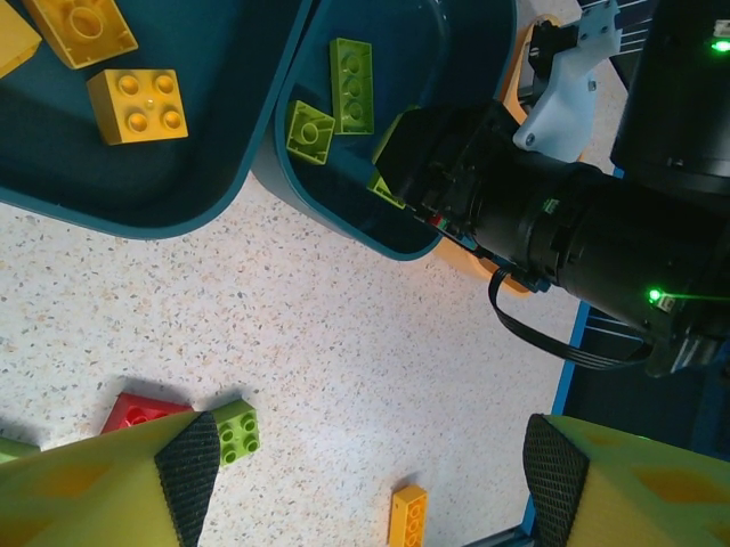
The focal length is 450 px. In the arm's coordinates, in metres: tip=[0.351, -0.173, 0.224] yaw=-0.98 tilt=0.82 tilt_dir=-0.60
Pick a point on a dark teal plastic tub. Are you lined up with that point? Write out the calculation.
Dark teal plastic tub: at (441, 51)
Where the gripper would land if lowered straight down: (102, 281)
Error right in the image ≈ 0.280 m
Error up in the image ≈ 0.166 m
Image right, in the arm's axes = (cos(yaw), sin(yaw)) = (cos(-0.98), sin(-0.98)) = (0.557, -0.830)
Image up, in the arm's axes = (-sin(yaw), cos(yaw)) = (0.830, 0.557)
Move = error right × image right + error up × image up = 0.280 × (0.557, -0.830) + 0.166 × (0.830, 0.557) = (0.294, -0.140) m
Goal = tip + move = (0.351, -0.173) + (0.294, -0.140) = (0.645, -0.313) m
Length of the move = √(0.294² + (-0.140)²) = 0.326 m
Lined up (within 0.02 m)? 0.326 ≥ 0.02, so no
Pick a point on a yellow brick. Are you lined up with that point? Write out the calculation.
Yellow brick: at (138, 103)
Where the gripper would land if lowered straight down: (102, 281)
Error right in the image ≈ 0.015 m
Error up in the image ≈ 0.090 m
Image right, in the arm's axes = (cos(yaw), sin(yaw)) = (cos(-0.98), sin(-0.98)) = (0.557, -0.830)
Image up, in the arm's axes = (-sin(yaw), cos(yaw)) = (0.830, 0.557)
Move = error right × image right + error up × image up = 0.015 × (0.557, -0.830) + 0.090 × (0.830, 0.557) = (0.083, 0.038) m
Goal = tip + move = (0.351, -0.173) + (0.083, 0.038) = (0.434, -0.135) m
Length of the move = √(0.083² + 0.038²) = 0.091 m
Lined up (within 0.02 m)? 0.091 ≥ 0.02, so no
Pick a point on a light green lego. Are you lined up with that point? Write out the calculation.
Light green lego: at (350, 57)
Where the gripper would land if lowered straight down: (102, 281)
Error right in the image ≈ 0.166 m
Error up in the image ≈ 0.140 m
Image right, in the arm's axes = (cos(yaw), sin(yaw)) = (cos(-0.98), sin(-0.98)) = (0.557, -0.830)
Image up, in the arm's axes = (-sin(yaw), cos(yaw)) = (0.830, 0.557)
Move = error right × image right + error up × image up = 0.166 × (0.557, -0.830) + 0.140 × (0.830, 0.557) = (0.209, -0.060) m
Goal = tip + move = (0.351, -0.173) + (0.209, -0.060) = (0.560, -0.233) m
Length of the move = √(0.209² + (-0.060)²) = 0.217 m
Lined up (within 0.02 m)? 0.217 ≥ 0.02, so no
